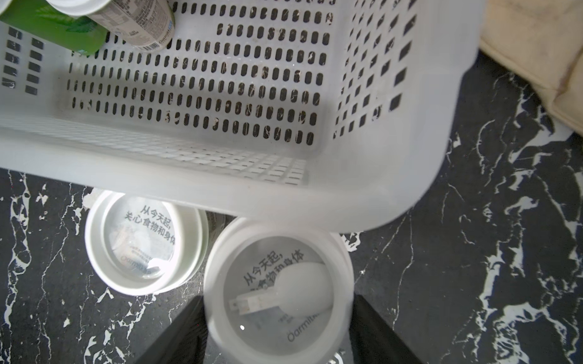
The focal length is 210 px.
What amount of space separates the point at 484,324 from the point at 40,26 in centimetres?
41.0

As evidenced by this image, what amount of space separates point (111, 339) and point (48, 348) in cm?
7.8

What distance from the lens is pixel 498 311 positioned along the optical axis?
0.573 feet

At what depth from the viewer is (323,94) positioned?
18.0 centimetres

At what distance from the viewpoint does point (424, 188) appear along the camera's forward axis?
7.9 centimetres

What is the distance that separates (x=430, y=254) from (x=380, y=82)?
141mm

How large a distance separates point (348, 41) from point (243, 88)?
9.3 centimetres

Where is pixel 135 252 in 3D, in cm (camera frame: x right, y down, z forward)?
(-9.8, 4.1, 12.6)

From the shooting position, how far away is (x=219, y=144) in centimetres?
18.6

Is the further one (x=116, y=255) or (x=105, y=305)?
(x=105, y=305)

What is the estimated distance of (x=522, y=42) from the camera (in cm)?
16.9

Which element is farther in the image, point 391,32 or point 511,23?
point 511,23

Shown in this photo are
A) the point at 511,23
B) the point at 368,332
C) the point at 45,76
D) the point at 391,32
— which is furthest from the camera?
the point at 45,76

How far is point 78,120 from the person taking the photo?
0.198 metres

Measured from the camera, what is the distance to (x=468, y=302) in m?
0.176

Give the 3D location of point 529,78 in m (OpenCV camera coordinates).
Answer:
(0.174, -0.071, 0.170)

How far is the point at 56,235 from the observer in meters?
0.206

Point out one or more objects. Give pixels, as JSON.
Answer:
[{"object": "gripped yogurt cup", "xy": [280, 255]}]
